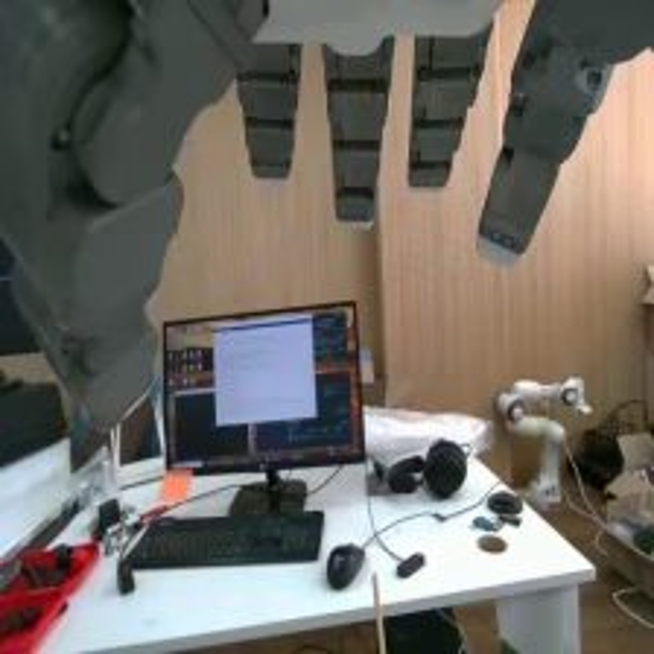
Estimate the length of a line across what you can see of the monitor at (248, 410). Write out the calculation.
Actual span ~ 52.1 cm
Opposite edges: (168, 415), (360, 405)
Apparent span = sqrt((360 - 168)**2 + (415 - 405)**2) = 192 px
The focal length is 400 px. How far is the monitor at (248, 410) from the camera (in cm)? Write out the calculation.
Depth = focal length * actual span / apparent span = 400 * 52.1 / 192 = 108.5 cm
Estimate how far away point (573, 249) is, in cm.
267.9
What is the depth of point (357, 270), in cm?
273.6
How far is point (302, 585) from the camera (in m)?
0.768
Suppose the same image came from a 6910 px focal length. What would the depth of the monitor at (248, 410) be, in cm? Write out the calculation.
Depth = focal length * actual span / apparent span = 6910 * 52.1 / 192 = 1875.1 cm
